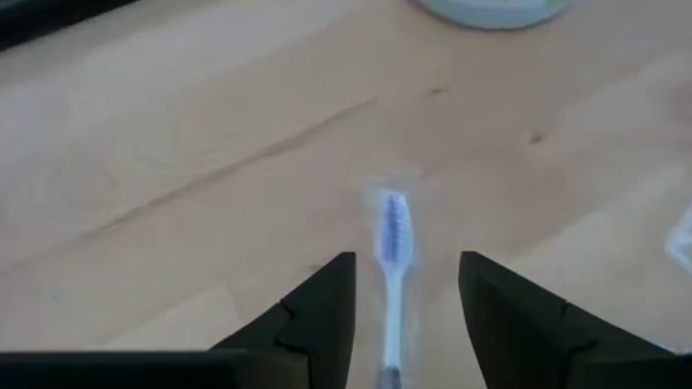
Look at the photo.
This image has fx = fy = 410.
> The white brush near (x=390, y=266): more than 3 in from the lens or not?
yep
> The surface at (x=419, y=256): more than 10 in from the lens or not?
nope
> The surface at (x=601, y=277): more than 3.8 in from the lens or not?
yep
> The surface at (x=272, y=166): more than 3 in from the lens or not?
yep
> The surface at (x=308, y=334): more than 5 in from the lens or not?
nope
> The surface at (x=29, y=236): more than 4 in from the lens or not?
yep
